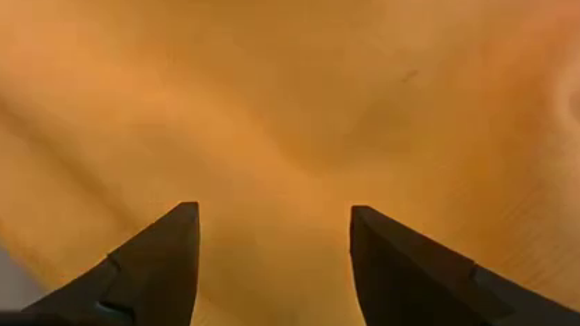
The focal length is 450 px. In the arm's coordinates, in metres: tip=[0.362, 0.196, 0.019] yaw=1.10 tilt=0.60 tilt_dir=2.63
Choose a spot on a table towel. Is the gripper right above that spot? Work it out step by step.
Table towel: pixel (261, 167)
Going straight down, the gripper lands at: (275, 220)
Offset right in the picture ≈ -0.004 m
Offset up in the picture ≈ 0.014 m
Picture right, in the arm's axes = (cos(yaw), sin(yaw)) = (cos(1.10), sin(1.10)) = (0.454, 0.891)
Picture up, in the arm's axes = (-sin(yaw), cos(yaw)) = (-0.891, 0.454)
Move = offset right × picture right + offset up × picture up = -0.004 × (0.454, 0.891) + 0.014 × (-0.891, 0.454) = (-0.014, 0.003) m
Target = tip + move = (0.362, 0.196) + (-0.014, 0.003) = (0.348, 0.199) m
Distance to move = √((-0.014)² + 0.003²) = 0.014 m
Lined up (within 0.02 m)? 0.014 < 0.02, so yes
